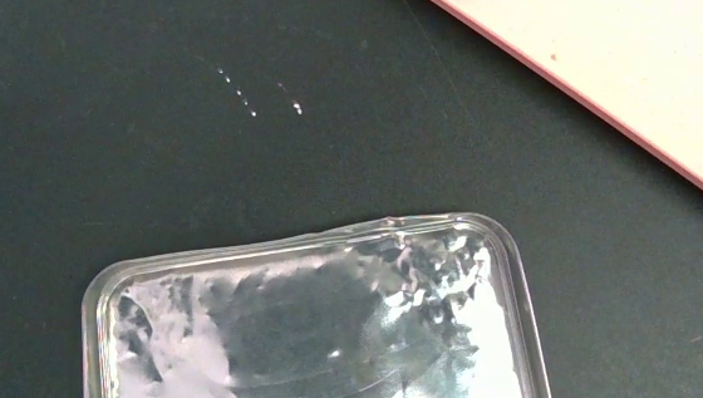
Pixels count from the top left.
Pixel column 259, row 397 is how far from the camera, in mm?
222 millimeters
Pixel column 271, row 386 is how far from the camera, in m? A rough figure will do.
0.22 meters
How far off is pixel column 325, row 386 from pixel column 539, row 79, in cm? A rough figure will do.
17 centimeters
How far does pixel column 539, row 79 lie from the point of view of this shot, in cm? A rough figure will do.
25 centimeters
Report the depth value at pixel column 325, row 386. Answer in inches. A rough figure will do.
9 inches
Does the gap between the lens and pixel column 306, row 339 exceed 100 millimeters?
yep
